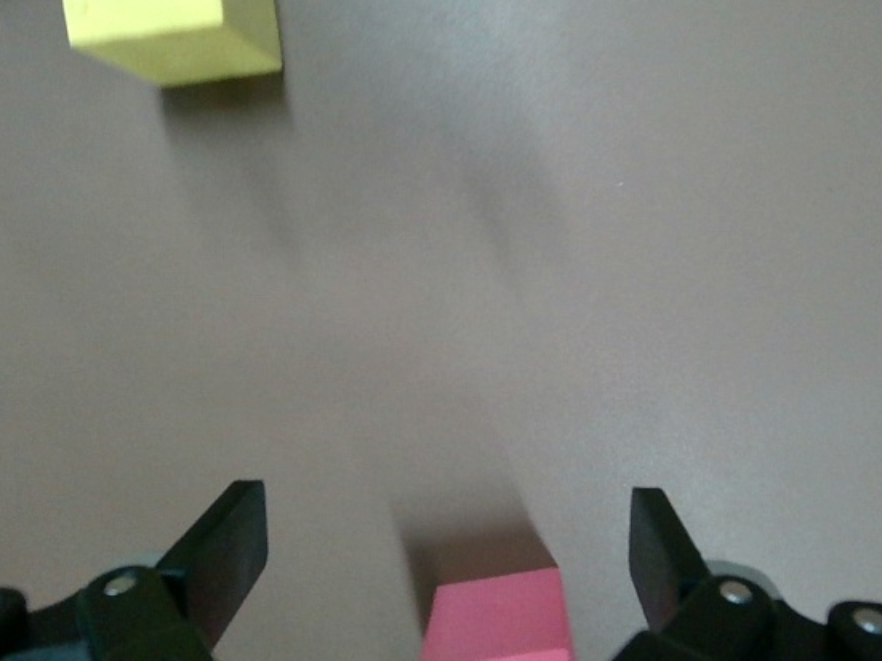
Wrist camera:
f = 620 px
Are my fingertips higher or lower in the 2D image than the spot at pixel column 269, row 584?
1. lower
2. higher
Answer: 2
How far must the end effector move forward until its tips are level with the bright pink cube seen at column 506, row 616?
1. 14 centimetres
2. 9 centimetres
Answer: 2
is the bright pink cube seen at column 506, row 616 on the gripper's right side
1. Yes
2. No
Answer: 1
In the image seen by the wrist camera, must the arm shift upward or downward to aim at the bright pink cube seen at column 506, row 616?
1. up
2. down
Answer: 2
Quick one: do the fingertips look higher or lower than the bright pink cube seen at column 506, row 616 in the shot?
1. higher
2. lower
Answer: 1
